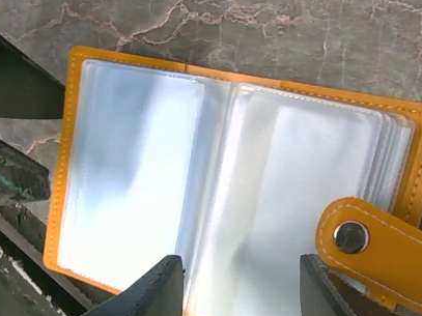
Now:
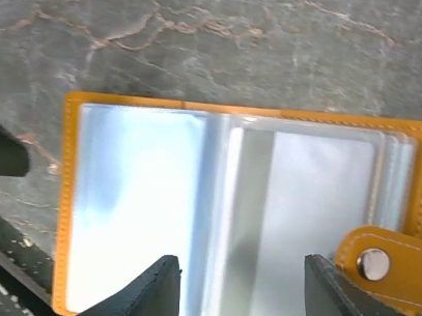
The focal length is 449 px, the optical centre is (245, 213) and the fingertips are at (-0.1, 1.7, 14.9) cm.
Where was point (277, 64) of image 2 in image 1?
[306, 53]
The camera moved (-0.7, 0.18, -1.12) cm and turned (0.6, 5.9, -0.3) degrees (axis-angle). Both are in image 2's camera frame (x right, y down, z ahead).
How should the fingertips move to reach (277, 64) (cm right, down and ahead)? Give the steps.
Match in image 1: (306, 53)
Lens distortion: small
Corrected for the turn = (306, 53) rotated by (-0.6, -5.9, 0.3) degrees = (260, 60)
Parallax in x = 260 − 277 = -17 px
Pixels from centre = 260 − 245 = 15 px
Depth = (focal length × move right − pixels from centre × move ahead) ÷ parallax = (449 × (-0.7) − 15 × (-1.12)) ÷ (-17) = (-314.3 − (-16.8)) ÷ (-17) = -297.5 ÷ (-17) = 17.5 cm
Right of the camera = (x − centre x) × depth ÷ focal length = (277 − 245) × 17.5 ÷ 449 = 1.2 cm
Down from the camera = (y − centre y) × depth ÷ focal length = (64 − 213) × 17.5 ÷ 449 = -5.8 cm
From the fingertips = (right, down, depth) − fingertips = (1.2, -5.8, 17.5) − (-0.1, 1.7, 14.9) = (1.3, -7.5, 2.6) cm
Would closing now pinch that exact spot? no
